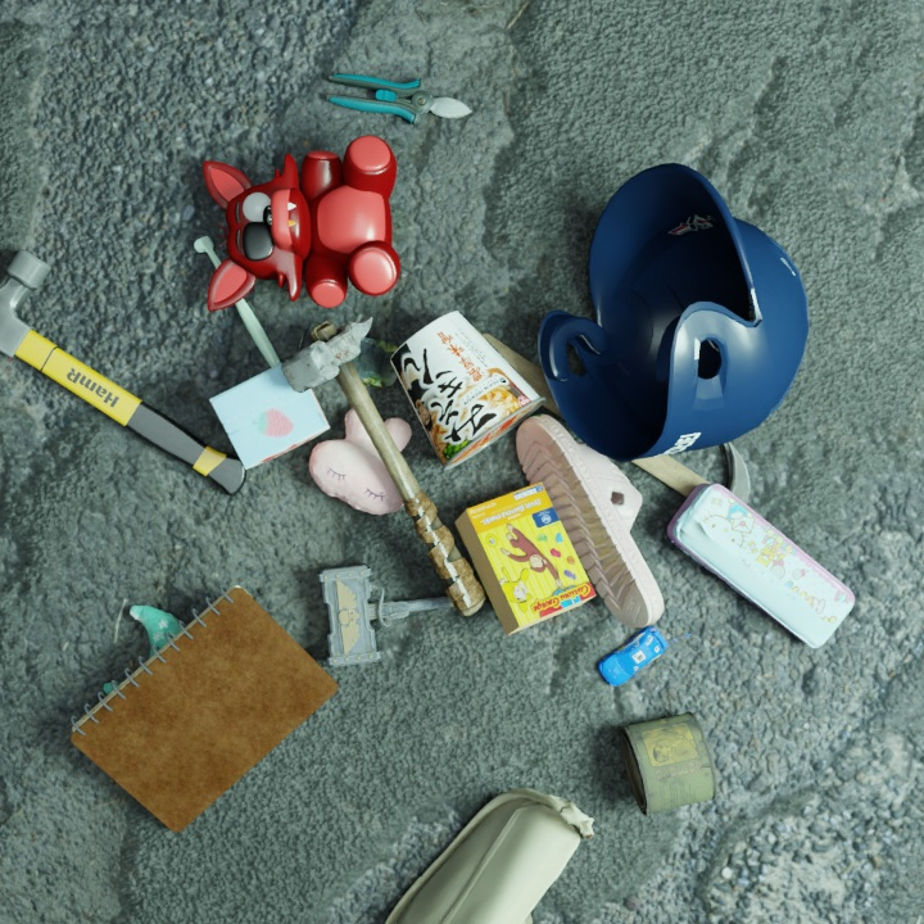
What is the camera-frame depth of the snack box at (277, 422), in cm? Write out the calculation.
Edges: (227, 437), (314, 393)
True span across the view ≈ 9.7 cm
Span in the image = √((314 - 227)² + (437 - 393)²) = 97 px
Focal length ≈ 1180 px
Depth = focal length × true span / span in the image = 1180 × 9.7 / 97 = 118.0 cm
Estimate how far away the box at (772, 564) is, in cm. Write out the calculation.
Edges: (683, 502), (840, 626)
True span across the view ≈ 20.4 cm
Span in the image = √((840 - 683)² + (626 - 502)²) = 200 px
Depth = focal length × true span / span in the image = 1180 × 20.4 / 200 = 120.4 cm
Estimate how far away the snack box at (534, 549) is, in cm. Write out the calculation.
Edges: (493, 498), (551, 618)
True span across the view ≈ 13.3 cm
Span in the image = √((551 - 493)² + (618 - 498)²) = 133 px
Depth = focal length × true span / span in the image = 1180 × 13.3 / 133 = 118.0 cm
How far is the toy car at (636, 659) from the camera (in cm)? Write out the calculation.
Edges: (603, 678), (663, 634)
True span across the view ≈ 7.6 cm
Span in the image = √((663 - 603)² + (678 - 634)²) = 74 px
Depth = focal length × true span / span in the image = 1180 × 7.6 / 74 = 121.2 cm
